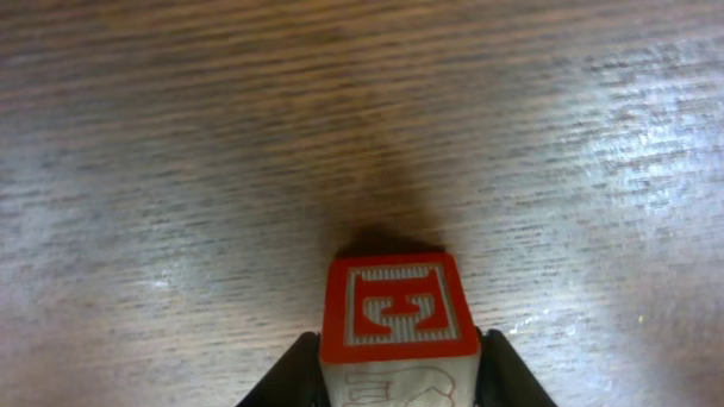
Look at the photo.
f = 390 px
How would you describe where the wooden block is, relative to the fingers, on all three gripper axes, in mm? right by 5, up by 19, back by 15
